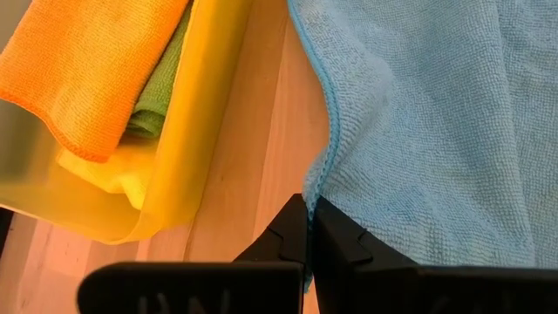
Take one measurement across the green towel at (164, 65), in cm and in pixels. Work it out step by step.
Actual size ~ 8.1 cm
Opposite edges: (141, 136), (179, 22)
Size in the image = sqrt((179 - 141)**2 + (136 - 22)**2) = 120 px
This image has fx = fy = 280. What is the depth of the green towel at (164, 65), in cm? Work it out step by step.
Distance = focal length * actual size / size in the image = 280 * 8.1 / 120 = 18.9 cm
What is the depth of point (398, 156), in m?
0.156
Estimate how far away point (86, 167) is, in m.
0.209
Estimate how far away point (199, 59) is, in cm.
17.9
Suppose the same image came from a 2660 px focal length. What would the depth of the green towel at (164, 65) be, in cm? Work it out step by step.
Distance = focal length * actual size / size in the image = 2660 * 8.1 / 120 = 179.6 cm
